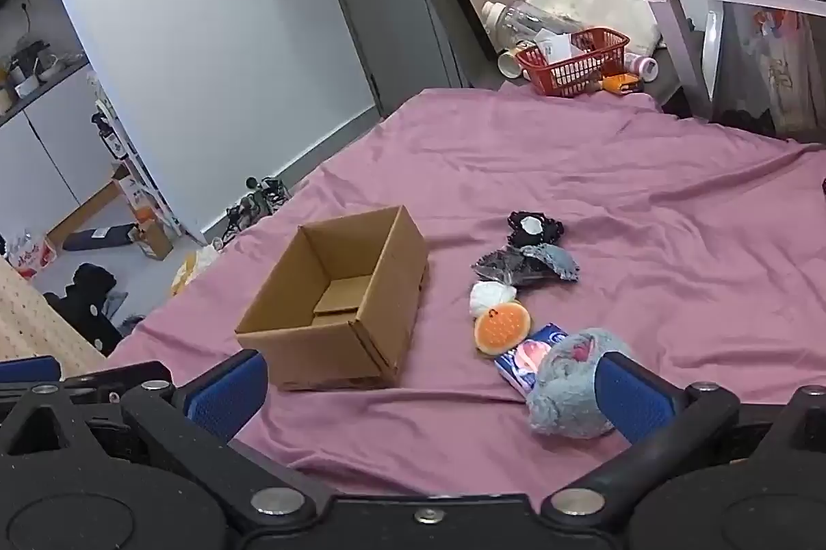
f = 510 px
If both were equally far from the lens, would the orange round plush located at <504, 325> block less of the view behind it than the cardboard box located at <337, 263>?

yes

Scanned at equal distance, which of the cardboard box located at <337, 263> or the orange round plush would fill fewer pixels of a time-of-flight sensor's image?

the orange round plush

